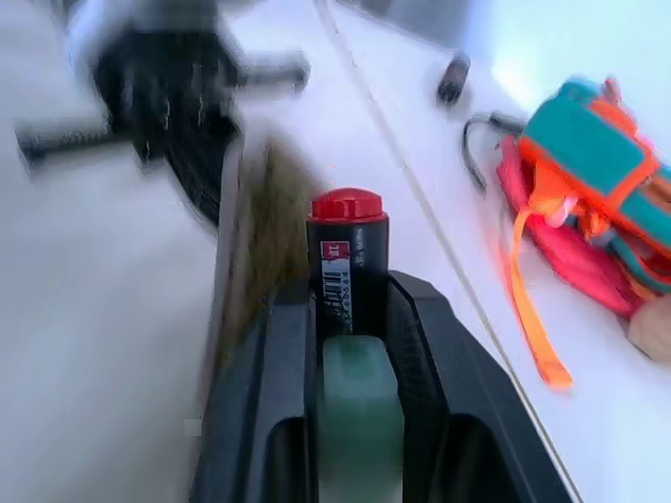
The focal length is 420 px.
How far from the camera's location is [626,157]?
385 millimetres

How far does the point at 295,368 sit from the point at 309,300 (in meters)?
0.022

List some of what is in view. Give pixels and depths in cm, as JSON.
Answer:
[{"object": "markers", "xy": [348, 257], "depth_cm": 8.9}]

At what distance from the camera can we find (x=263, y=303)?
0.081m

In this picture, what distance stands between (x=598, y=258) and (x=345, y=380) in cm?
45.6

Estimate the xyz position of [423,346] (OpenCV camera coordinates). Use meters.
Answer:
(0.015, 0.016, 0.068)

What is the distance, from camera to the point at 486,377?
0.063 metres

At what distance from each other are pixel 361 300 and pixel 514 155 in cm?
44.7

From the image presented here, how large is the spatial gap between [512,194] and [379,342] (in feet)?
1.351

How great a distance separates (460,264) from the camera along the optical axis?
0.352 meters

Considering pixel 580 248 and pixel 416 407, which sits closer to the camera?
pixel 416 407

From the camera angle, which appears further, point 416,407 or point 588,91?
point 588,91

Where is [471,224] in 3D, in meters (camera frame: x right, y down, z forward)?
(0.136, -0.026, 0.407)

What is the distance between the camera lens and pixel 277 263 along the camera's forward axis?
0.101 meters

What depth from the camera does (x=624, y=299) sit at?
41.4 centimetres

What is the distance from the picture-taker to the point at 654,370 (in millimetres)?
367

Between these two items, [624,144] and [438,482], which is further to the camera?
[624,144]

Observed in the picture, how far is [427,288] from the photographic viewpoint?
0.085 meters
